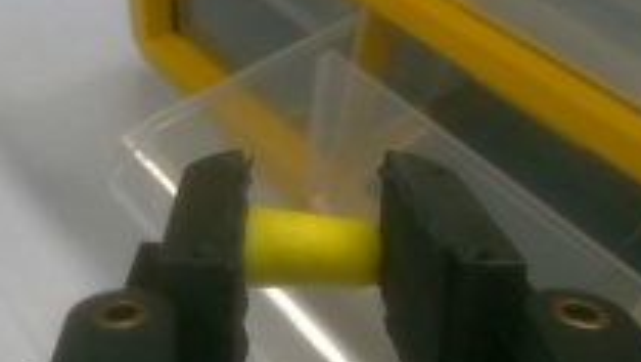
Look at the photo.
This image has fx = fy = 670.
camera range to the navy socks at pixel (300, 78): no navy socks in this image
line length the short yellow cylinder at pixel (308, 250) to the point at (599, 338): 3 centimetres
